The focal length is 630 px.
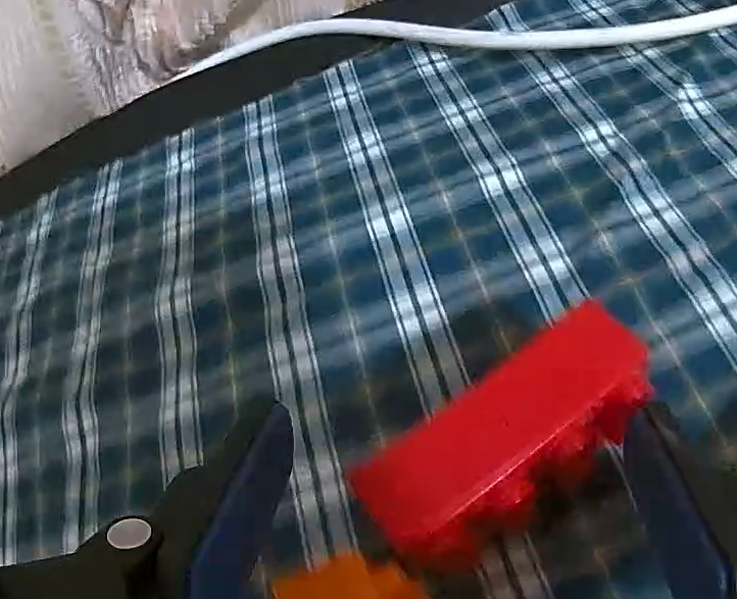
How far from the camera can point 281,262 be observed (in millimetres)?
202

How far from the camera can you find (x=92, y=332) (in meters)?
0.21

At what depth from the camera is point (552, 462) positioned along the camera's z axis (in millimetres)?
119

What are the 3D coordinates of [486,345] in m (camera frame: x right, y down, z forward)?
(0.031, 0.012, 0.163)

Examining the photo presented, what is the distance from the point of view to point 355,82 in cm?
25.4

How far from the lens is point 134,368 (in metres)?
0.20

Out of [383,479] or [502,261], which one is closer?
[383,479]

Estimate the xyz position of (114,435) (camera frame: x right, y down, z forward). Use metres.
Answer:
(-0.079, 0.043, 0.181)

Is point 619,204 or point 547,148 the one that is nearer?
point 619,204

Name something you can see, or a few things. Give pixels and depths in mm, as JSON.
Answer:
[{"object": "red brick", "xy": [502, 461], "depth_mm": 114}]

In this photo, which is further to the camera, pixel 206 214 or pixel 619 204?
pixel 206 214

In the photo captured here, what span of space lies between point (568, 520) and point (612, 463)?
0.056 ft

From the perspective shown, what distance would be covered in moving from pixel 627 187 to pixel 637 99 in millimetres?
46

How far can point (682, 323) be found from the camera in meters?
0.15

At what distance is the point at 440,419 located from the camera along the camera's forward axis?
0.12 m

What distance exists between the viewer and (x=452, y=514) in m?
0.11

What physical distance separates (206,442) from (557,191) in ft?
0.42

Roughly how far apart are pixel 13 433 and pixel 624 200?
0.716 ft
